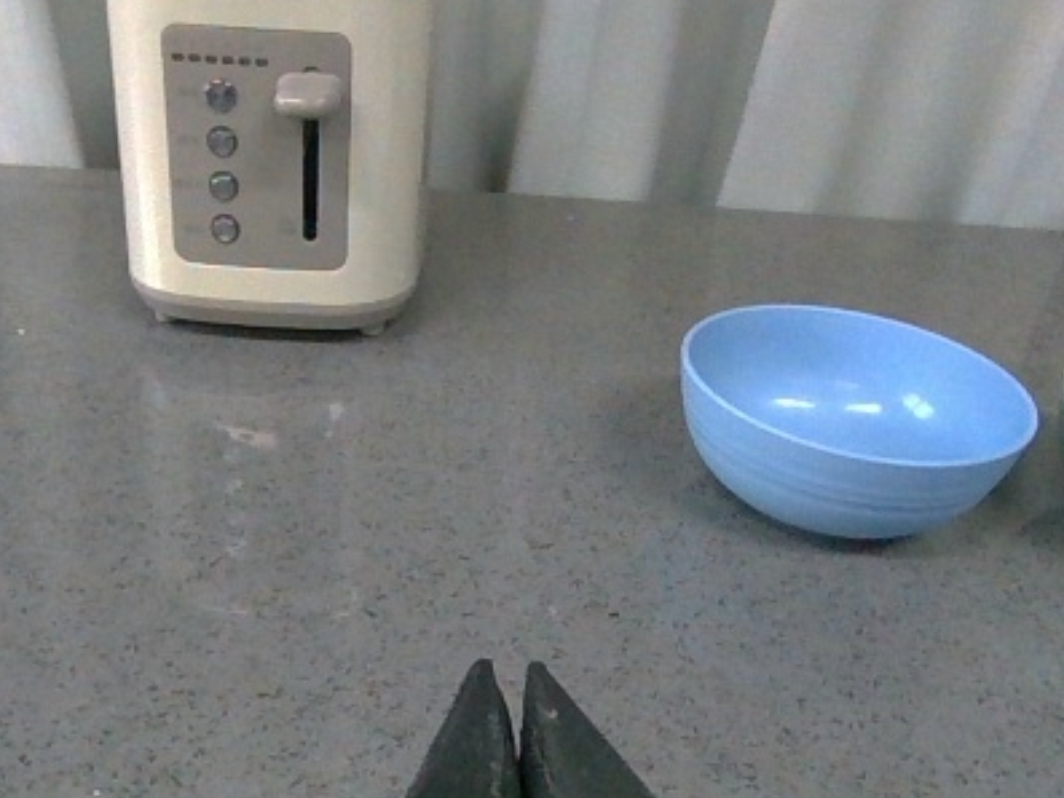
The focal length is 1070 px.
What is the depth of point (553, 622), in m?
0.367
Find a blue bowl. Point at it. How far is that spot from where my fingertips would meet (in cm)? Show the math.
Where the fingertips would meet: at (486, 701), depth ≈ 10.2 cm
Blue bowl: at (850, 421), depth ≈ 46.4 cm
Ahead = object depth − fingertip depth = 46.4 − 10.2 = 36.2 cm
Right of the fingertips ≈ 19.0 cm
Down from the fingertips ≈ -4.5 cm
Straight-line distance = √(ahead² + right² + down²) = √(36.2² + 19.0² + (-4.5)²) = 41.1 cm
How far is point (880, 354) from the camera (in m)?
0.461
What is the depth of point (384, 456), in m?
0.457
